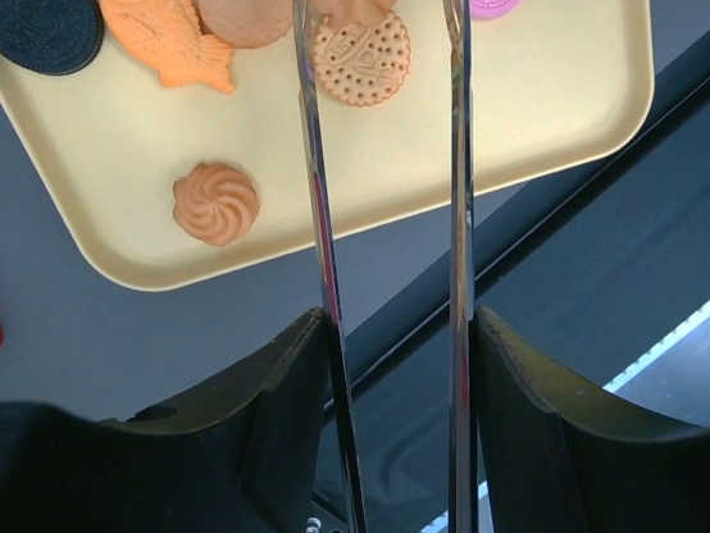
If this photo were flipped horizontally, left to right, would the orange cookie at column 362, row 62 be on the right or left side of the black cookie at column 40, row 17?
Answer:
left
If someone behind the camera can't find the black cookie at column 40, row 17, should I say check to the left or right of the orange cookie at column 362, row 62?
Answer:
left
